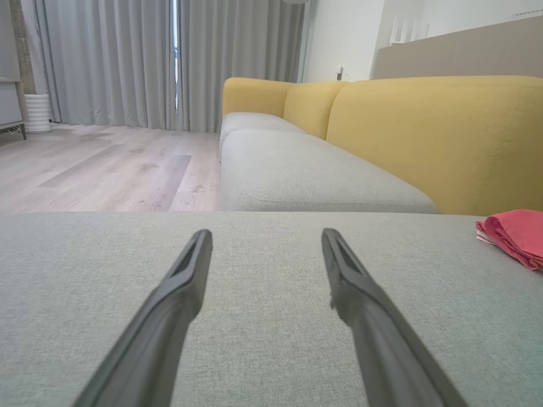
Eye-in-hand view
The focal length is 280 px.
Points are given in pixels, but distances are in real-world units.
The estimated distance from the spot at (169, 286) to the spot at (393, 271) is 12 inches.
The spot at (223, 319) sits 9 inches from the camera.
The straight-line distance between the spot at (384, 311) and the spot at (207, 129) is 148 inches.
In this image, the depth of the spot at (169, 286) is roughly 3 inches.
From where the picture was taken, the spot at (207, 129) is about 141 inches away.
